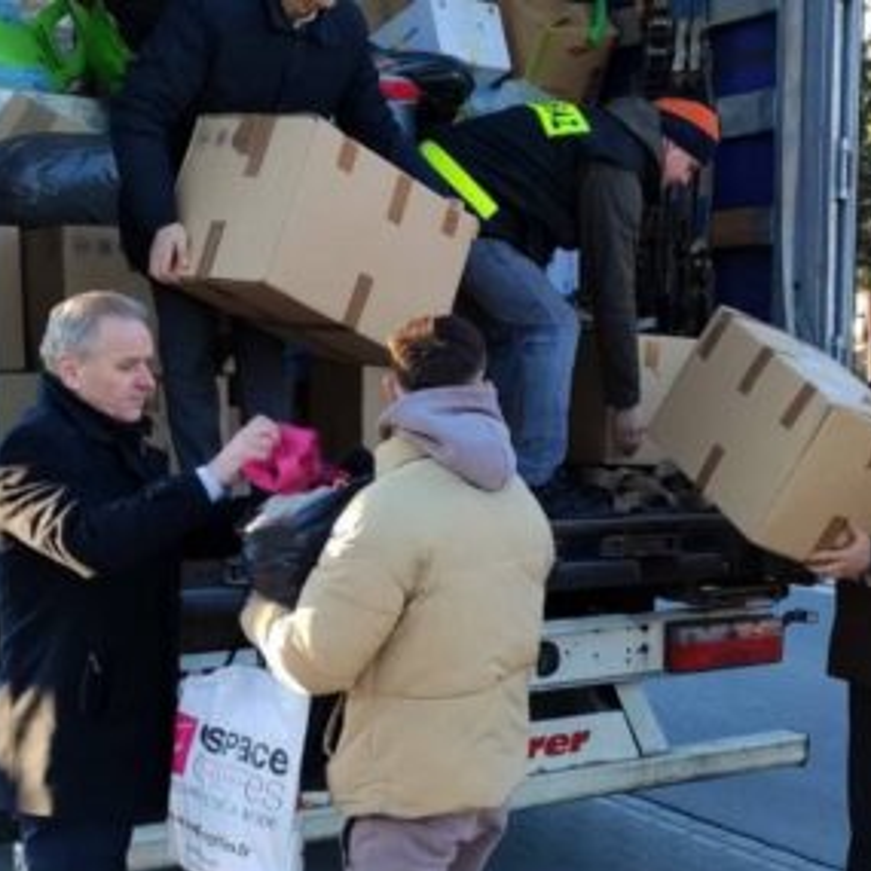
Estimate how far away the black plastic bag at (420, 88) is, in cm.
582.8
